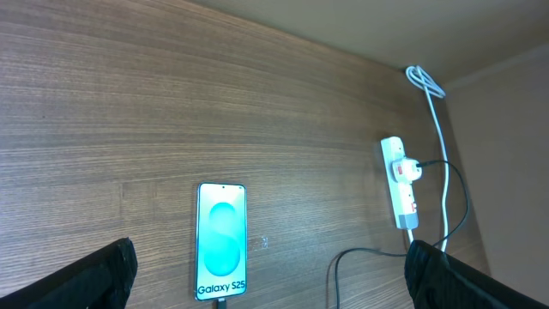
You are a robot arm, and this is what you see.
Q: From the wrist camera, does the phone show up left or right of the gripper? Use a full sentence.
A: Relative to the end effector, the phone falls on the left.
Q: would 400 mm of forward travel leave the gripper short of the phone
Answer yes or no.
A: No
